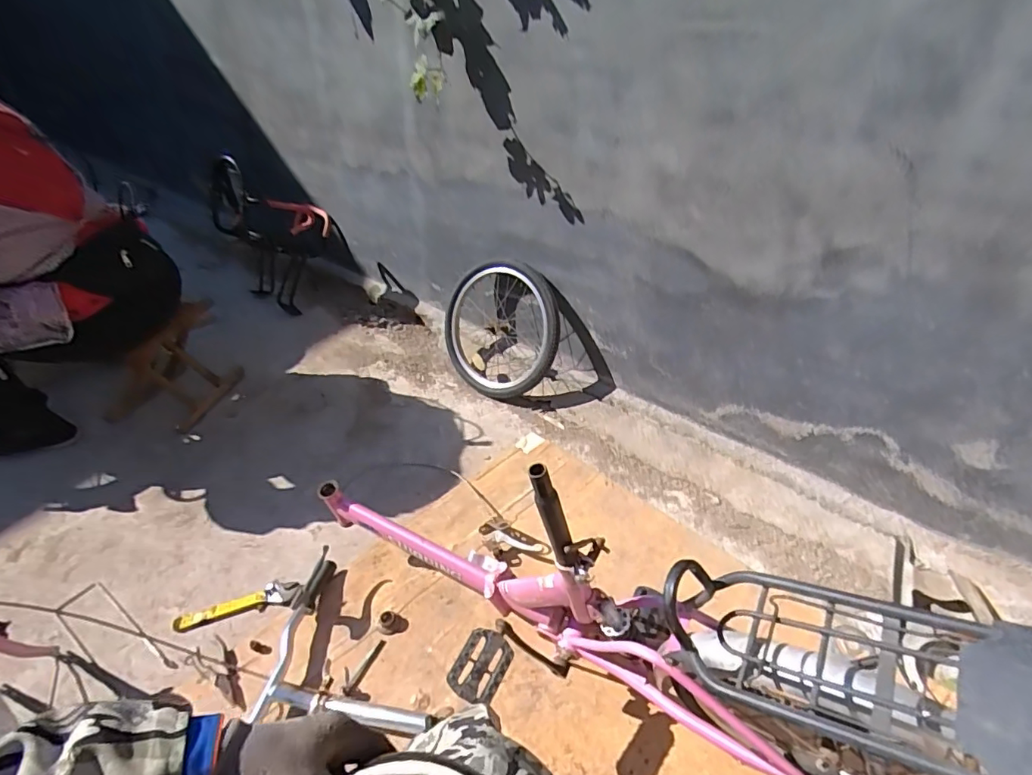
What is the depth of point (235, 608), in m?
1.075
